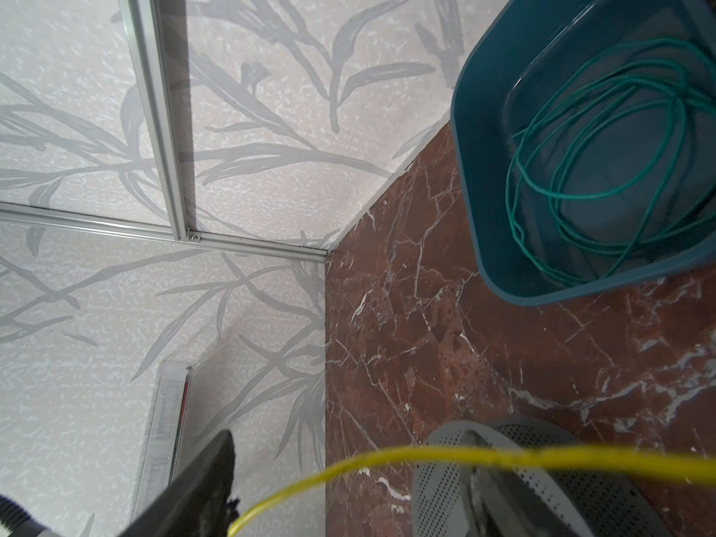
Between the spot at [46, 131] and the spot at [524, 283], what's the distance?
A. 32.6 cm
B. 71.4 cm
B

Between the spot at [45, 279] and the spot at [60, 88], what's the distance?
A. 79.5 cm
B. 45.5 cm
B

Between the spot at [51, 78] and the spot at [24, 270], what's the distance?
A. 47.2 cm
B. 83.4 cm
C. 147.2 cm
A

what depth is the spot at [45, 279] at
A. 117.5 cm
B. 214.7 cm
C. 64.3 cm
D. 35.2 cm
C

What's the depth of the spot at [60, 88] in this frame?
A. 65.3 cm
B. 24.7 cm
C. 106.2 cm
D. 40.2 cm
D

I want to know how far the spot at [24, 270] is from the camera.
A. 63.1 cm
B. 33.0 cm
A

